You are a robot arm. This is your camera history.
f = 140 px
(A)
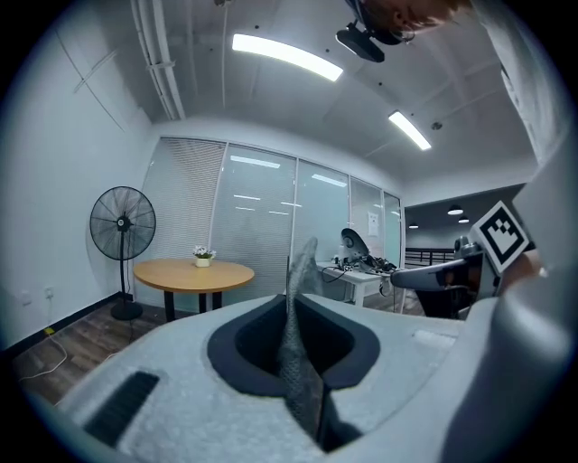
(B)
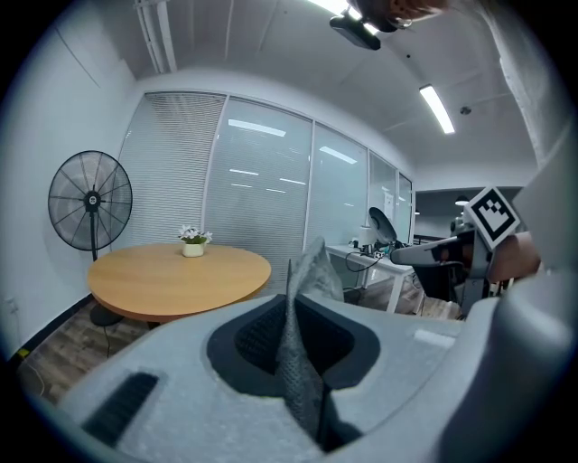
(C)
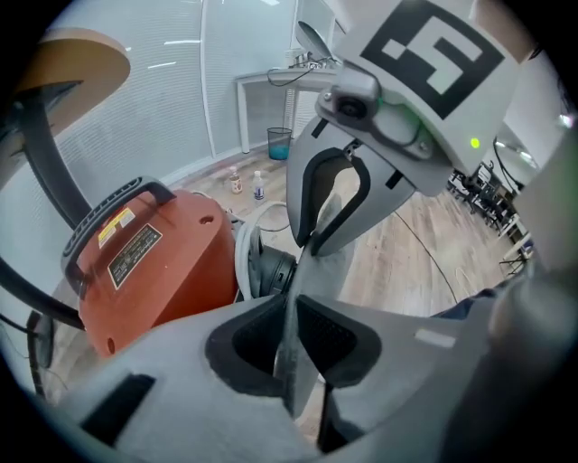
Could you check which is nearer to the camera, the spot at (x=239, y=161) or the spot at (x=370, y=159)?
The spot at (x=370, y=159).
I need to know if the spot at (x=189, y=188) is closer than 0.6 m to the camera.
No.
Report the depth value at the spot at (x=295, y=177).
Roughly 0.11 m.
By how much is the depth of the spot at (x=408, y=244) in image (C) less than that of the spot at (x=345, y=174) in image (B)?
1.10 m.
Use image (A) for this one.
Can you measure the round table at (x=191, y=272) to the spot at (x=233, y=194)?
Roughly 1.14 m.
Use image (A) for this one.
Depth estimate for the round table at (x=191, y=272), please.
Roughly 0.87 m.
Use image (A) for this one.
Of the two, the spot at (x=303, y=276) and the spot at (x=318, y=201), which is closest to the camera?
The spot at (x=303, y=276).
